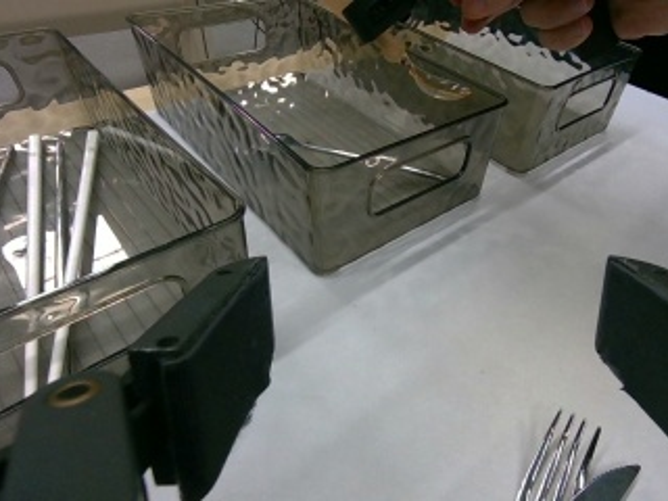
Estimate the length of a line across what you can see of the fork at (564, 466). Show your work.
True span ≈ 2.3 cm
Edges: (537, 454), (586, 476)
Apparent span = √((586 − 537)² + (476 − 454)²) = 54 px
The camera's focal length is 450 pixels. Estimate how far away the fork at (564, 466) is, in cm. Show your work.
Depth = focal length × true span / apparent span = 450 × 2.3 / 54 = 19.2 cm
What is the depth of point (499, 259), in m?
0.297
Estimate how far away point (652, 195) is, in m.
0.371
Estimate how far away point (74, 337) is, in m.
0.223
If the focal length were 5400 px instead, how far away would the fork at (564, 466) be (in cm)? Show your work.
Depth = focal length × true span / apparent span = 5400 × 2.3 / 54 = 230.0 cm
